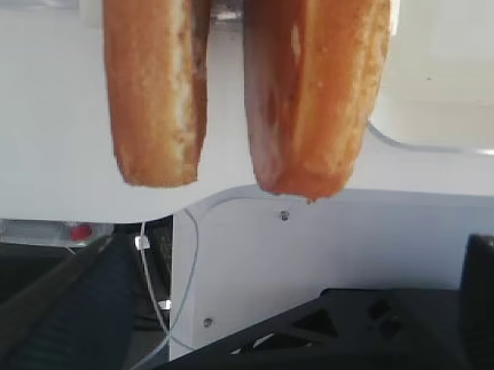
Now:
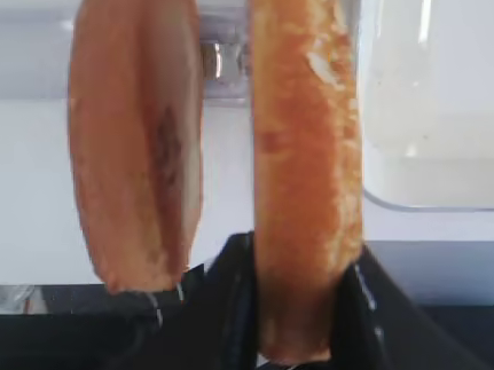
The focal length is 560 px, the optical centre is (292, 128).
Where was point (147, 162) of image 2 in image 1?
[184, 23]
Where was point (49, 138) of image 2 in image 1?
[38, 57]
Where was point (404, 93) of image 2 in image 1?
[406, 29]
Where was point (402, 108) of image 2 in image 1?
[403, 44]
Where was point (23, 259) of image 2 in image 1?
out of view
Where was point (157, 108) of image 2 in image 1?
out of view
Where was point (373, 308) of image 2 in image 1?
on the gripper
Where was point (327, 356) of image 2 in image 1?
on the gripper
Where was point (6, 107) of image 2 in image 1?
out of view
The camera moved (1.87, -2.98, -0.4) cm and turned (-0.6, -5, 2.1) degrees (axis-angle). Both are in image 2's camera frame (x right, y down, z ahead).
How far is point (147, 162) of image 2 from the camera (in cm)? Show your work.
Match in image 1: (184, 23)
Lens distortion: small
With the camera's turn undone = (184, 23) rotated by (0.6, 5, -2.1) degrees = (230, 21)
Parallax in y = 21 - 162 = -141 px
Pixels from centre = 21 - 128 = -107 px
Depth = (focal length * move down - pixels from centre * move ahead) / parallax = (560 * (-2.98) - (-107) * (-0.4)) / (-141) = (-1668.8 - 42.8) / (-141) = -1711.6 / (-141) = 12.1 cm
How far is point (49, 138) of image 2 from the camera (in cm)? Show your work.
Match in image 1: (38, 57)
Lens distortion: small
With the camera's turn undone = (38, 57) rotated by (0.6, 5, -2.1) degrees = (92, 62)
Parallax in y = 62 - 138 = -76 px
Pixels from centre = 62 - 128 = -66 px
Depth = (focal length * move down - pixels from centre * move ahead) / parallax = (560 * (-2.98) - (-66) * (-0.4)) / (-76) = (-1668.8 - 26.4) / (-76) = -1695.2 / (-76) = 22.3 cm
